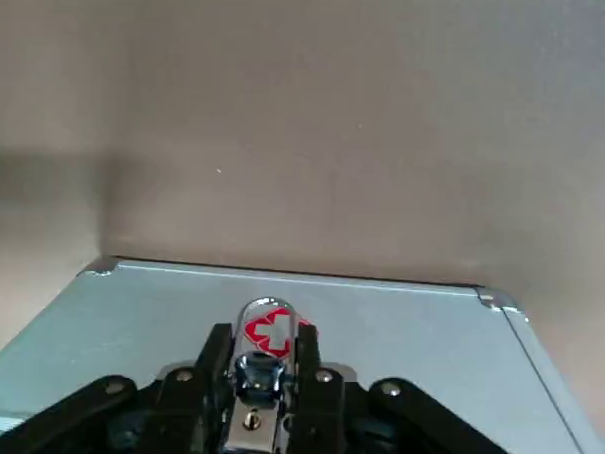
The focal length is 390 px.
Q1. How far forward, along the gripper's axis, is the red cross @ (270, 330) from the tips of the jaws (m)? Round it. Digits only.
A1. 0.01

